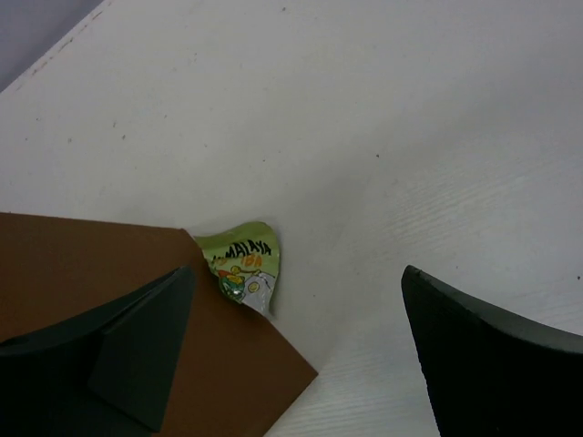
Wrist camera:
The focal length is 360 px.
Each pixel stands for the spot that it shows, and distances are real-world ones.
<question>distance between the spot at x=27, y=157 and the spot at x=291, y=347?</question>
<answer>19.7in</answer>
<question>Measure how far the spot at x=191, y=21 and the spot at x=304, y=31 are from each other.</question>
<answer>6.1in</answer>
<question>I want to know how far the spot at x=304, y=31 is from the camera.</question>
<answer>13.9in</answer>
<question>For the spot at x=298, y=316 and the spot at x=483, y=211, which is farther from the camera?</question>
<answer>the spot at x=298, y=316</answer>
